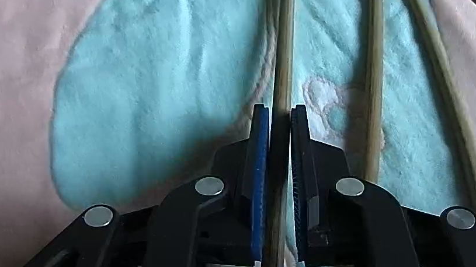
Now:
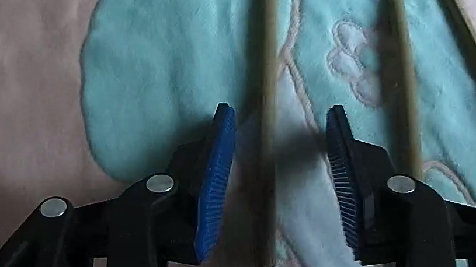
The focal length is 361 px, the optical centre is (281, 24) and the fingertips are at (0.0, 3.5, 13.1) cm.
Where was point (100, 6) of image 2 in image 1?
[79, 39]
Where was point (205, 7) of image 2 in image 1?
[176, 51]
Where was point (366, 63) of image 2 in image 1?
[333, 123]
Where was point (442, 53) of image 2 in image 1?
[418, 117]
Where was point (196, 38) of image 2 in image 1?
[163, 82]
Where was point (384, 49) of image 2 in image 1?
[354, 108]
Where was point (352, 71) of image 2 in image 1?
[317, 130]
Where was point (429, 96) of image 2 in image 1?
[397, 162]
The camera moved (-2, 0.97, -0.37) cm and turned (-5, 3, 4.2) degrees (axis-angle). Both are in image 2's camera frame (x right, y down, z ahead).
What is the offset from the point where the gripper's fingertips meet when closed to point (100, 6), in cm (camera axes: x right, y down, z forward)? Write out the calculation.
Match in image 1: (79, 39)
Lens distortion: too large to triangulate
Depth by eye ~ 14.9 cm
Right of the camera ~ -8.2 cm
Down from the camera ~ -0.8 cm
Offset = (right, down, depth) - fingertips = (-8.2, -0.8, 14.9) - (0.0, 3.5, 13.1) = (-8.2, -4.3, 1.8) cm
If I closed now, would that point be between the fingertips? no
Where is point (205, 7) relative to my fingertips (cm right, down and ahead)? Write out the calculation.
Match in image 1: (176, 51)
Lens distortion: small
Without the rotation = (176, 51) rotated by (5, -3, -4.2) degrees = (157, 28)
Parallax in x = 157 - 205 = -48 px
Pixels from centre = 157 - 281 = -124 px
Depth = (focal length * move right - pixels from centre * move ahead) / parallax = (361 * (-2) - (-124) * (-0.37)) / (-48) = (-722 - 45.88) / (-48) = -767.88 / (-48) = 16.0 cm
Right of the camera = (x - centre x) * depth / focal length = (205 - 281) * 16.0 / 361 = -3.4 cm
Down from the camera = (y - centre y) * depth / focal length = (7 - 24) * 16.0 / 361 = -0.8 cm
Offset = (right, down, depth) - fingertips = (-3.4, -0.8, 16.0) - (0.0, 3.5, 13.1) = (-3.4, -4.3, 2.9) cm
If I closed now, would that point be between the fingertips? no
